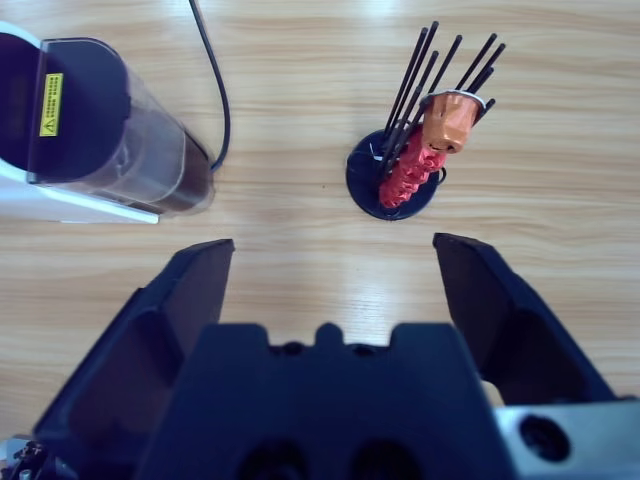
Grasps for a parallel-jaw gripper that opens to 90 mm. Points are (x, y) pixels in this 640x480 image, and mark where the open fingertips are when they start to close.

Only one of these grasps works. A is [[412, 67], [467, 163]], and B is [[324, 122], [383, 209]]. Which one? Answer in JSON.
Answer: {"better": "A", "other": "misses"}

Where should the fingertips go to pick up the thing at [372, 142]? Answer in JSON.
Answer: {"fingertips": [[399, 77], [487, 135]]}

